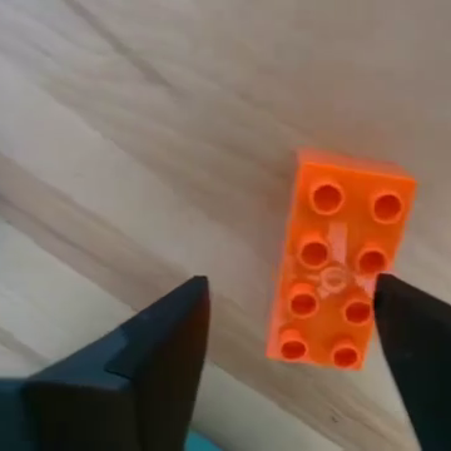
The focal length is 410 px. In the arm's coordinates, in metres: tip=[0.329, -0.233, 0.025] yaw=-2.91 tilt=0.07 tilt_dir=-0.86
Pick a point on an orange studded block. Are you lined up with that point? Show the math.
Orange studded block: at (340, 269)
Where the gripper would land: (292, 276)
Offset right in the picture ≈ 0.015 m
Offset up in the picture ≈ 0.002 m
Picture right, in the arm's axes = (cos(yaw), sin(yaw)) = (cos(-2.91), sin(-2.91)) = (-0.973, -0.230)
Picture up, in the arm's axes = (-sin(yaw), cos(yaw)) = (0.230, -0.973)
Move = offset right × picture right + offset up × picture up = 0.015 × (-0.973, -0.230) + 0.002 × (0.230, -0.973) = (-0.014, -0.005) m
New position = tip + move = (0.329, -0.233) + (-0.014, -0.005) = (0.315, -0.238) m
Length of the move = √((-0.014)² + (-0.005)²) = 0.015 m
Lined up (within 0.02 m)? 0.015 < 0.02, so yes
